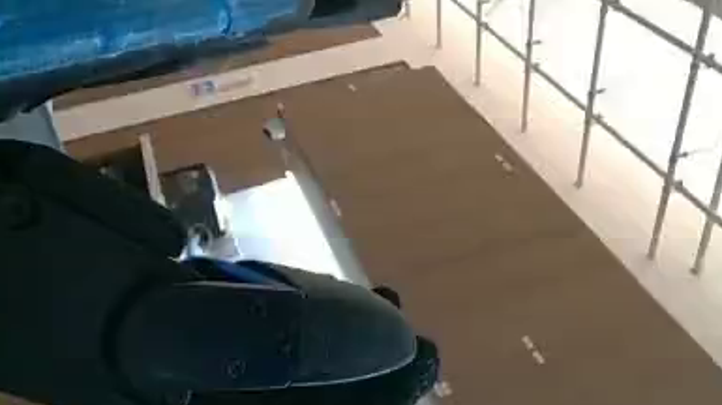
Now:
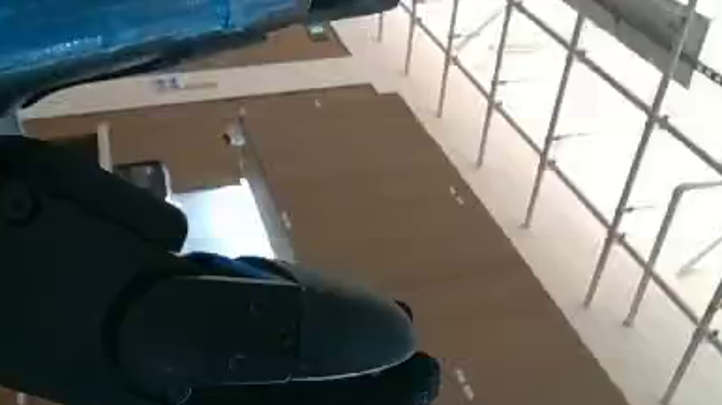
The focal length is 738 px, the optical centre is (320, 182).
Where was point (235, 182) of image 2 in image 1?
[281, 176]
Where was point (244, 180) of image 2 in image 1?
[290, 173]
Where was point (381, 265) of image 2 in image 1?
[435, 240]
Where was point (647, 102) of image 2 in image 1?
[690, 42]
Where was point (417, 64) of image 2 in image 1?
[448, 35]
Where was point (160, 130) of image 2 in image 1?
[201, 133]
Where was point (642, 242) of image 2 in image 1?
[701, 187]
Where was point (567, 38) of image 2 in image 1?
out of view
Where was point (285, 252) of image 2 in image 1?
[340, 240]
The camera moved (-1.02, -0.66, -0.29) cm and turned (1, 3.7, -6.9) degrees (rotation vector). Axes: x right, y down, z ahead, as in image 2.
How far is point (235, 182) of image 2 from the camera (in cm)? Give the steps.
Same point in image 1: (281, 176)
Lens distortion: small
With the camera's turn undone = (281, 176) rotated by (-1, -3.7, 6.9) degrees = (233, 181)
Parallax in x = 233 - 235 = -2 px, too small to triangulate
Depth ≈ 371.1 cm
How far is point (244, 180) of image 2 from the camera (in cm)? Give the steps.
Same point in image 1: (290, 173)
Lens distortion: small
With the camera's turn undone = (290, 173) rotated by (-1, -3.7, 6.9) degrees = (243, 179)
Parallax in x = 243 - 244 = -1 px, too small to triangulate
Depth ≈ 372.1 cm
